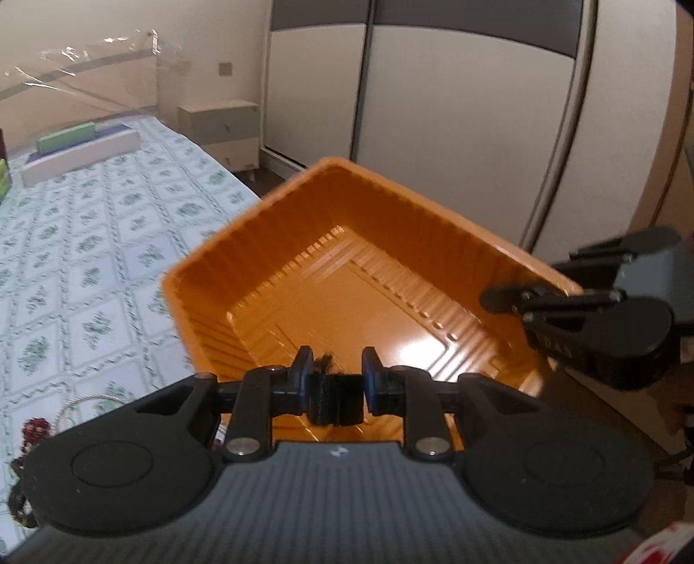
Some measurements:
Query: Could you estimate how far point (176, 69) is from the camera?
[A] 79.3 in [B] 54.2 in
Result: B
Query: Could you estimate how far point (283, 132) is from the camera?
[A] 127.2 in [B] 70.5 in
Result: B
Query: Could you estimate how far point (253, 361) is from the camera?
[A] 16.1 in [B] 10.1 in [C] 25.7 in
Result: B
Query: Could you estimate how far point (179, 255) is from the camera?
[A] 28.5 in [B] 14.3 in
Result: B
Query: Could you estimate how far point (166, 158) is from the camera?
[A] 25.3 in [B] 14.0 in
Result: A
